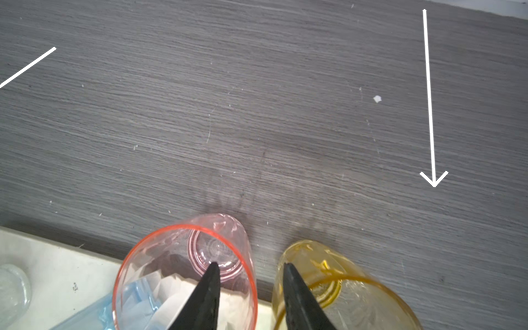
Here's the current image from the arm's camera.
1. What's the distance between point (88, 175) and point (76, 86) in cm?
9.3 centimetres
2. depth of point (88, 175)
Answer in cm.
19.7 centimetres
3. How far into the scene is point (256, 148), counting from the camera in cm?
18.7 centimetres
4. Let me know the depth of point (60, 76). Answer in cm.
20.2 centimetres
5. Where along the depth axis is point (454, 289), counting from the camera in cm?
17.8 centimetres
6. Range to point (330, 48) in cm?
18.6 centimetres
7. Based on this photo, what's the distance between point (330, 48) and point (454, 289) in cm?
25.0 centimetres
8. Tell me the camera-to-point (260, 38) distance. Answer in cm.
19.1 centimetres
